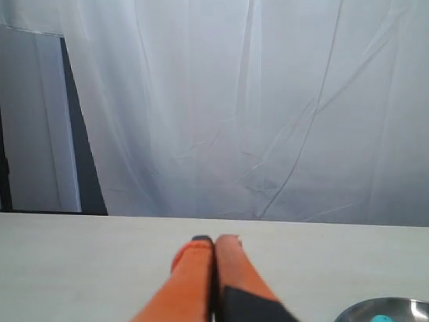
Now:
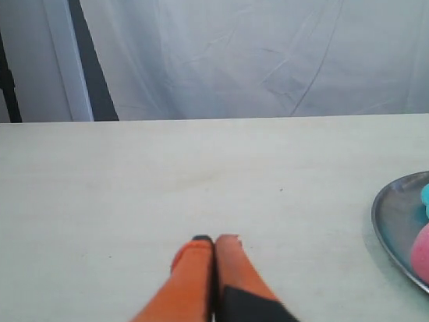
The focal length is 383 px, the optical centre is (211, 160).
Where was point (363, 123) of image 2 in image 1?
[328, 233]
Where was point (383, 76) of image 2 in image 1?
[347, 183]
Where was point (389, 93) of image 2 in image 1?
[353, 198]
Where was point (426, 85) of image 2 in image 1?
[385, 193]
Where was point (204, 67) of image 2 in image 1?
[188, 163]
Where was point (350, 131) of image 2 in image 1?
[315, 241]
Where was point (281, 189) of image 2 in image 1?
hidden
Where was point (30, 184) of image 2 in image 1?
[18, 289]
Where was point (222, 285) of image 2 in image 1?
on the gripper
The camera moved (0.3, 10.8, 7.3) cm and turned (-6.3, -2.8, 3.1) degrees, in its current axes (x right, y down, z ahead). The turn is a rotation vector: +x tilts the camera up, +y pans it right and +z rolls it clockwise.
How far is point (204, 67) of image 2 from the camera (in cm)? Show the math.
Match in image 1: (188, 163)
Lens distortion: small
With the camera's turn undone = (188, 163) rotated by (6.3, 2.8, -3.1) degrees = (206, 122)
Shift in y = 122 − 67 = 55 px
Pixels from centre = 122 − 160 = -38 px
Depth = (focal length × move down − pixels from centre × move ahead) ÷ shift = (383 × 10.8 − (-38) × 7.3) ÷ 55 = (4136.4 − (-277.4)) ÷ 55 = 4413.8 ÷ 55 = 80.3 cm
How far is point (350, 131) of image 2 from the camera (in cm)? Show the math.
Match in image 1: (315, 241)
Lens distortion: small
With the camera's turn undone = (315, 241) rotated by (6.3, 2.8, -3.1) degrees = (337, 193)
Shift in y = 193 − 131 = 62 px
Pixels from centre = 193 − 160 = 33 px
Depth = (focal length × move down − pixels from centre × move ahead) ÷ shift = (383 × 10.8 − 33 × 7.3) ÷ 62 = (4136.4 − 240.9) ÷ 62 = 3895.5 ÷ 62 = 62.8 cm
